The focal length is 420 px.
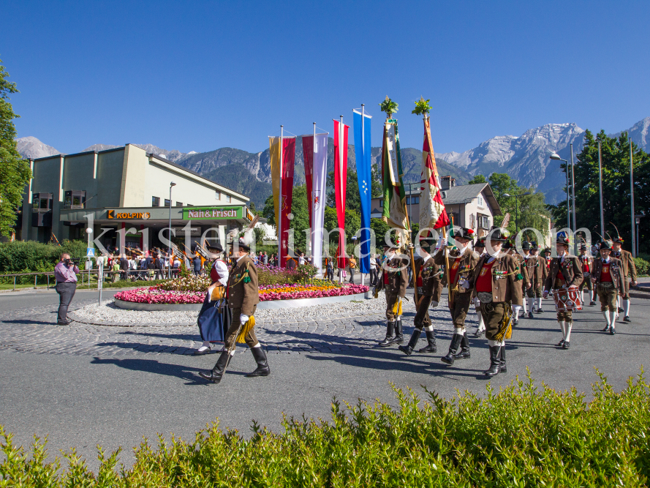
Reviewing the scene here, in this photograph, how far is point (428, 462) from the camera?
2.22 m

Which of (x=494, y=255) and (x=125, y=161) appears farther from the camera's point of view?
(x=125, y=161)

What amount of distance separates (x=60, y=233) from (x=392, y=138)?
1702 inches

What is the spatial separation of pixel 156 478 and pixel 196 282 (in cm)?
1190

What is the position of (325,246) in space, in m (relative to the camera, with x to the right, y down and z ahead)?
(0.02, 0.18, 33.08)

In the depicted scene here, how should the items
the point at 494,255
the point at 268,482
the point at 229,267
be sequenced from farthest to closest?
the point at 229,267
the point at 494,255
the point at 268,482

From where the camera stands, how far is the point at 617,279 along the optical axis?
8663mm

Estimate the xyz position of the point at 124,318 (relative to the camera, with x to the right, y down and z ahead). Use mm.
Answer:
(-5006, 1869, 10689)

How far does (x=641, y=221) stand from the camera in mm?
34943

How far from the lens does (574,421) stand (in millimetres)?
2491

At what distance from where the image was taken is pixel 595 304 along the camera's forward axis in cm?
1314

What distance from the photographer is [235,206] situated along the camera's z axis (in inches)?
1473

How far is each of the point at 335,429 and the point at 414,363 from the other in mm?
3854

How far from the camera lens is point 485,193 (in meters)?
57.9

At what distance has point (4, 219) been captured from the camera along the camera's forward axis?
30.2 m

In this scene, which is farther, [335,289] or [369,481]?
[335,289]

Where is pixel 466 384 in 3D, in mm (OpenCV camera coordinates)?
(1772, 1761, 5197)

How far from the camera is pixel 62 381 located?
5.53 m

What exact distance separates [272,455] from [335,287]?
11.7 m

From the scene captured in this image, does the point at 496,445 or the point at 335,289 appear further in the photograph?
the point at 335,289

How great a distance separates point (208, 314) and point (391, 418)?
489 centimetres

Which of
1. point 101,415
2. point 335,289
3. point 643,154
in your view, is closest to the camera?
point 101,415

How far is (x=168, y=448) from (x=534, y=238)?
2446 inches
